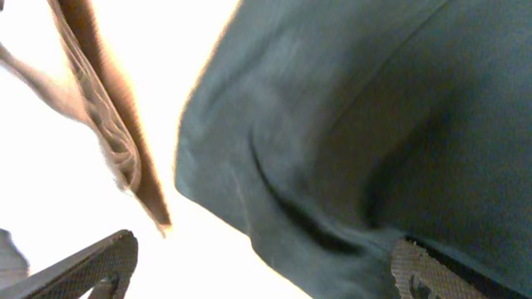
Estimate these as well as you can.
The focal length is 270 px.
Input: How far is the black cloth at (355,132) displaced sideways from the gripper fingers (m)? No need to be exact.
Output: 0.04m right
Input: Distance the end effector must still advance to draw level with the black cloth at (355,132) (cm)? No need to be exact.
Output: 5cm
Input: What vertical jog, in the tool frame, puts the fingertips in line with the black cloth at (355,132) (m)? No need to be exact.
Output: 0.02m up
